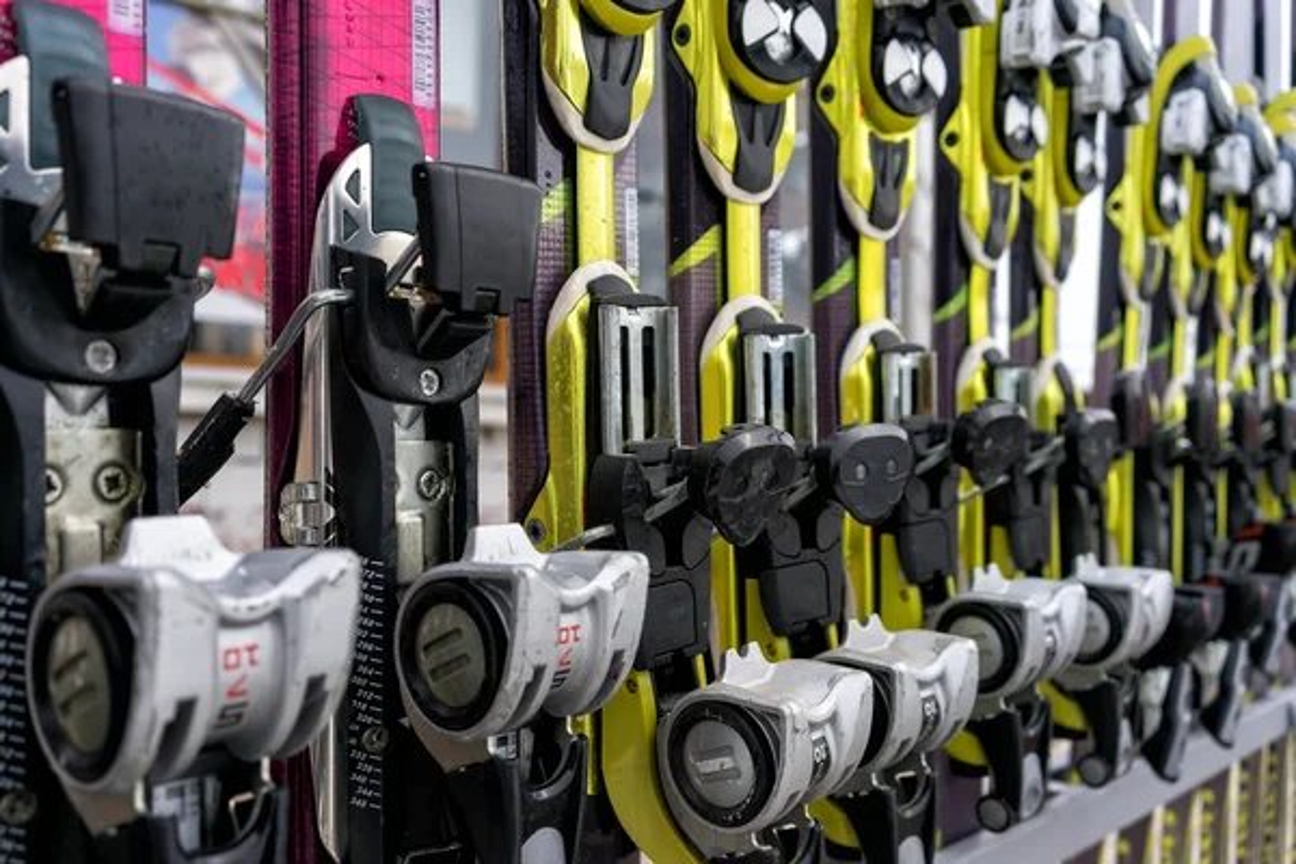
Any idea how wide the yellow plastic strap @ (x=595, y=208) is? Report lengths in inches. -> 0.6 in
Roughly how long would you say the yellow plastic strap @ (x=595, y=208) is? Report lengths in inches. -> 1.8 in
